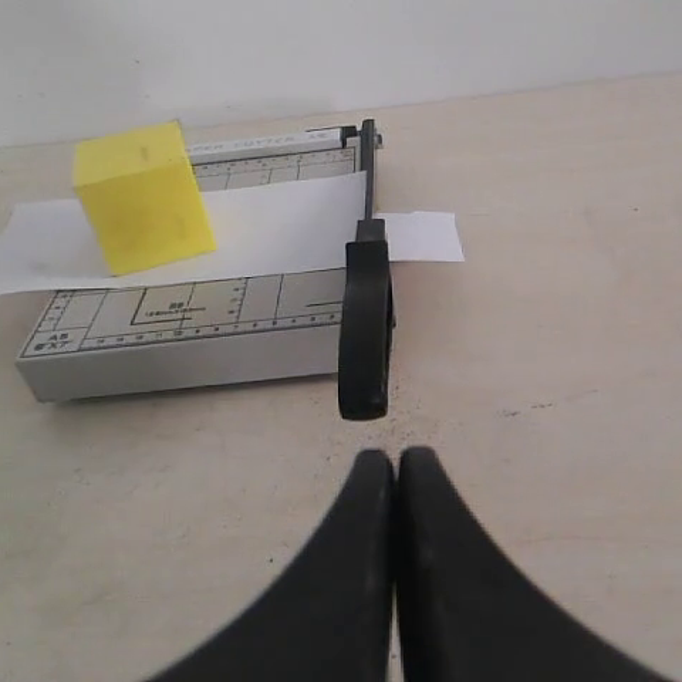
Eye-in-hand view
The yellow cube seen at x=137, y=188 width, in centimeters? Approximately 6.0 cm
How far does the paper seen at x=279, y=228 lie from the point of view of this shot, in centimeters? Approximately 43.5 cm
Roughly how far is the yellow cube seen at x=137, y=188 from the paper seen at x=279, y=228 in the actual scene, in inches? Approximately 3.4 in
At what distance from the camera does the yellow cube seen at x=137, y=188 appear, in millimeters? Approximately 385 mm
